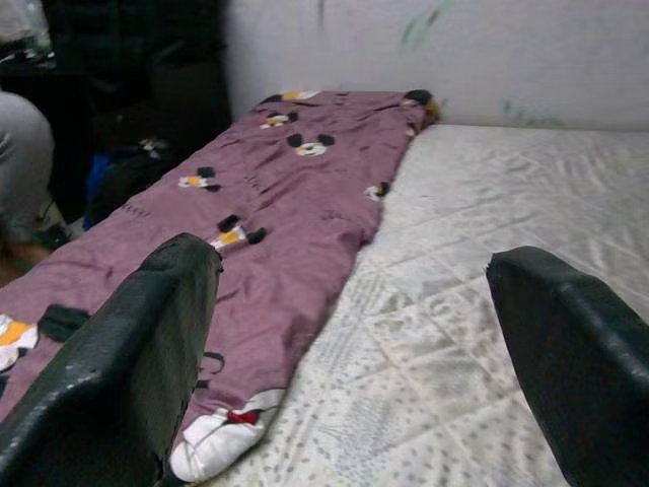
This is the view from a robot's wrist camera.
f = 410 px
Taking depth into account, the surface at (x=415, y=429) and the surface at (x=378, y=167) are 676 millimeters apart.
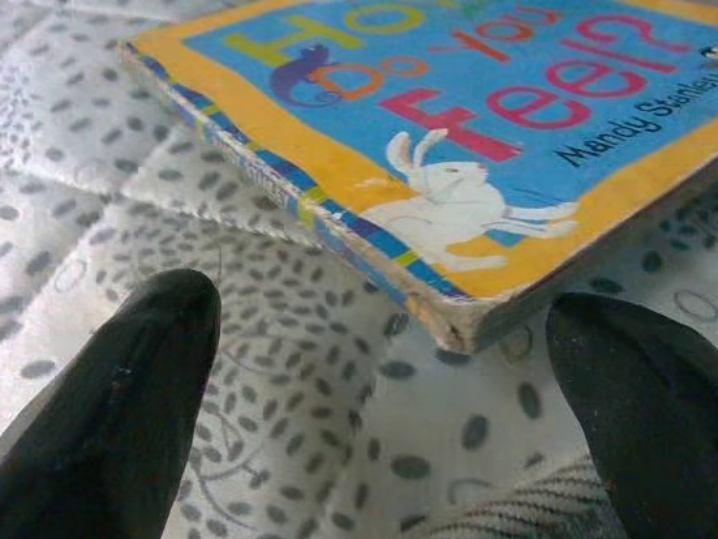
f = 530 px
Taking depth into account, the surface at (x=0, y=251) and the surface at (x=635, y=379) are 173 millimeters apart.
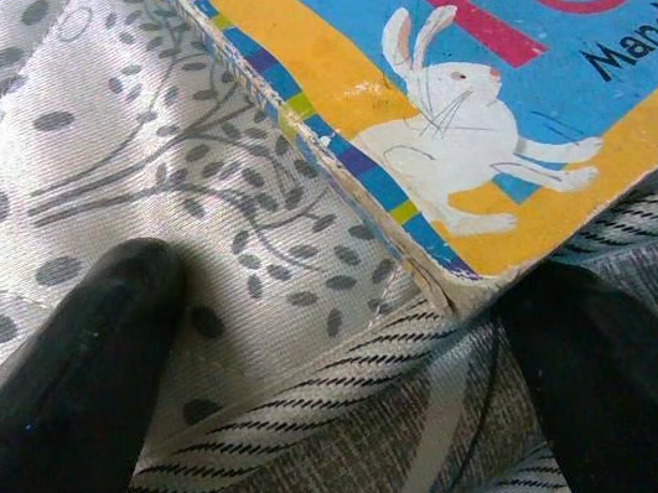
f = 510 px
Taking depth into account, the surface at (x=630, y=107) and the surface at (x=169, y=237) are 89 millimeters apart.
